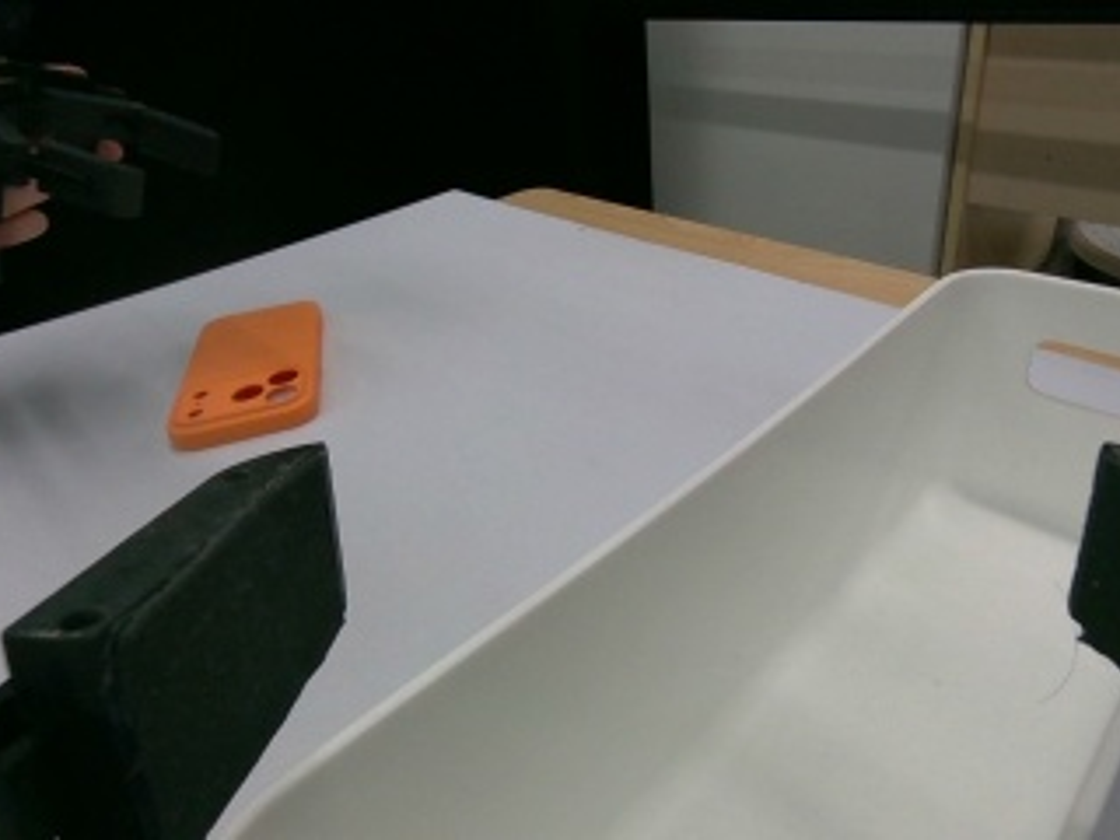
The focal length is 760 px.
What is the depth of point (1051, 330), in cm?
25.2
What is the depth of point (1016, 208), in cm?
139.9
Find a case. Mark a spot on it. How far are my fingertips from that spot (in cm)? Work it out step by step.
Where the fingertips would meet: at (696, 463), depth ≈ 11.2 cm
Case: at (246, 372), depth ≈ 42.9 cm
Forward = object depth − fingertip depth = 42.9 − 11.2 = 31.7 cm
Right of the fingertips ≈ -22.9 cm
Down from the fingertips ≈ -3.3 cm
Total distance = √(forward² + right² + down²) = √(31.7² + (-22.9)² + (-3.3)²) = 39.2 cm
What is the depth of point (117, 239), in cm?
96.2
